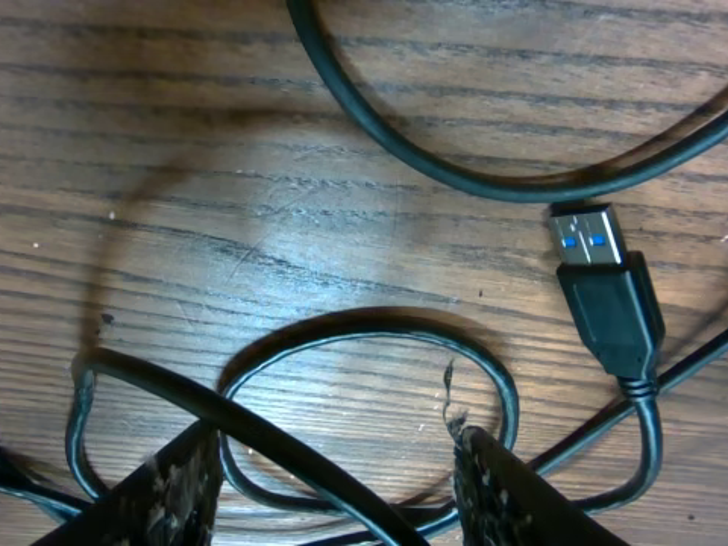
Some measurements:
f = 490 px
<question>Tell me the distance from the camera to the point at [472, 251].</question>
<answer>I'd estimate 112 mm.</answer>
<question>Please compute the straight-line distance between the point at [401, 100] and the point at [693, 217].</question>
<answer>Looks like 72 mm.</answer>
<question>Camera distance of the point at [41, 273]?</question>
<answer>107 mm.</answer>
